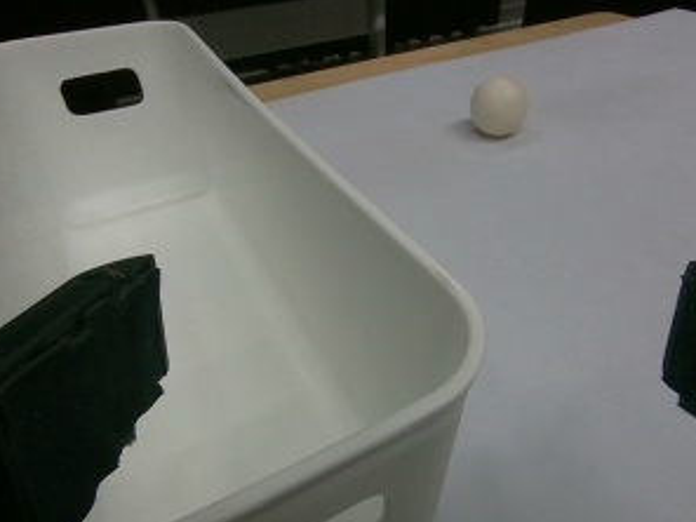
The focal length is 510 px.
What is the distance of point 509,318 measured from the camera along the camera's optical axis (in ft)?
0.74

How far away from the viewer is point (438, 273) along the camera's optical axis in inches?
4.09

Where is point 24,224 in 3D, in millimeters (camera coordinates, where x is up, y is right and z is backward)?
(17, -148, -238)

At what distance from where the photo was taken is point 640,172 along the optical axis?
317 millimetres

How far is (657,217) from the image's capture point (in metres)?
0.28

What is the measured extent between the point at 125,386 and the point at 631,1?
134.7 cm

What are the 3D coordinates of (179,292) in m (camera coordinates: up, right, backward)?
(-0.015, -0.080, -0.248)

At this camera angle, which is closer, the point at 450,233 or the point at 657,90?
the point at 450,233

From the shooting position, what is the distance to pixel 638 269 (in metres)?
0.25

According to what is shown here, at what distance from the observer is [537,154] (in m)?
0.34

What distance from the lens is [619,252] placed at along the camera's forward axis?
257mm

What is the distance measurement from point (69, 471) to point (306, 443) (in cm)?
12.4

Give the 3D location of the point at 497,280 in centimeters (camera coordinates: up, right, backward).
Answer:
(-1.0, 7.2, -24.4)

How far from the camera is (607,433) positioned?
0.18 metres

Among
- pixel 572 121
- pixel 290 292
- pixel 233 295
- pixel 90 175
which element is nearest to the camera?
pixel 290 292

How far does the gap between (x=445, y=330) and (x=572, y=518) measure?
0.10m

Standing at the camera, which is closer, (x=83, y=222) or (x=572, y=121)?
(x=83, y=222)

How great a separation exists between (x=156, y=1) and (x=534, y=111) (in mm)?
1446

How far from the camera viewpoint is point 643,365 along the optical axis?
0.20 metres

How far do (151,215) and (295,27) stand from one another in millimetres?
1598

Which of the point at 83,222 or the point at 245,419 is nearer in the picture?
the point at 245,419

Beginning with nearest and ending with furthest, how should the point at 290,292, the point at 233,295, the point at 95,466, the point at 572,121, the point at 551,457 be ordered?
the point at 95,466
the point at 551,457
the point at 290,292
the point at 233,295
the point at 572,121

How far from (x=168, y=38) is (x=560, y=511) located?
11.17 inches
